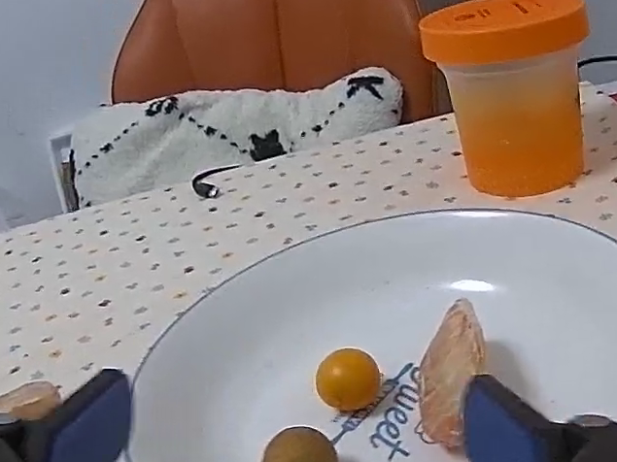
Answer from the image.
Adding atmospheric haze in post, where far objects fade toward gray, which of the brown fruit at x=297, y=460 or the orange-lidded cup at x=502, y=52 would keep more of its original color?
The brown fruit.

If the image is covered over from the bottom upward, is the yellow fruit at x=346, y=377 hidden before the orange-lidded cup at x=502, y=52?
Yes.

A robot reported the orange-lidded cup at x=502, y=52 as the more distant object compared with the brown fruit at x=297, y=460. Was that report accurate?
Yes.

If each object's y is its pixel distance from the top edge of the image, which is farther from zero, the orange-lidded cup at x=502, y=52 or the yellow fruit at x=346, y=377?
The yellow fruit.

Mirror this picture across its vertical midline: is the plate at x=583, y=329 now left or right of centre?
Left.

If the brown fruit at x=297, y=460 were moved slightly rightward in the frame, would it get farther from the orange-lidded cup at x=502, y=52 in the image?
No.

